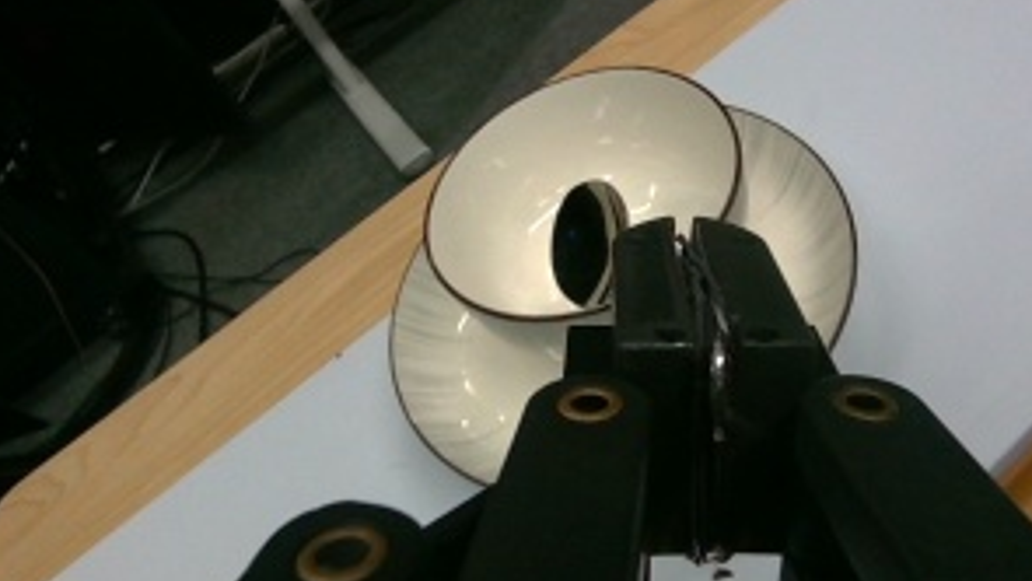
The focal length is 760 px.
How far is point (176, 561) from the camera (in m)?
0.306
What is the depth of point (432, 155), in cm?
149.2
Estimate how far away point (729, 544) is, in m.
0.084
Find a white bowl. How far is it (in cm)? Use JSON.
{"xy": [631, 127], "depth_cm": 29.2}
